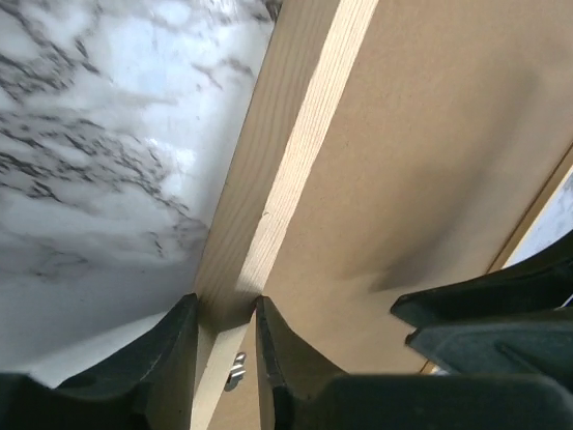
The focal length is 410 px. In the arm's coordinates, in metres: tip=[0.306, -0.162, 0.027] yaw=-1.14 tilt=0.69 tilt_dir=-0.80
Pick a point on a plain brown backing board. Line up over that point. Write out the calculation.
Plain brown backing board: at (452, 129)
Where the gripper would land: (226, 305)
Error right in the picture ≈ 0.140 m
Error up in the picture ≈ 0.034 m
Picture right, in the arm's axes = (cos(yaw), sin(yaw)) = (cos(-1.14), sin(-1.14)) = (0.418, -0.909)
Picture up, in the arm's axes = (-sin(yaw), cos(yaw)) = (0.909, 0.418)
Move = error right * picture right + error up * picture up = 0.140 * (0.418, -0.909) + 0.034 * (0.909, 0.418) = (0.089, -0.113) m
Goal = tip + move = (0.306, -0.162) + (0.089, -0.113) = (0.395, -0.275) m
Distance to move = sqrt(0.089^2 + (-0.113)^2) = 0.144 m
Lined up already (within 0.02 m)? 0.144 >= 0.02, so no
